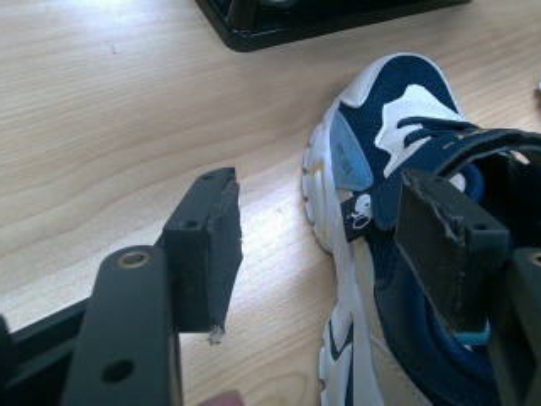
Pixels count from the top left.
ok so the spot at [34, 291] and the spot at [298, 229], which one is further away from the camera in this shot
The spot at [298, 229] is further away.
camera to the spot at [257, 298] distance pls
The camera is 17.4 cm from the spot at [257, 298].
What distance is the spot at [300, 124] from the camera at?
Somewhere near 22.8 cm.
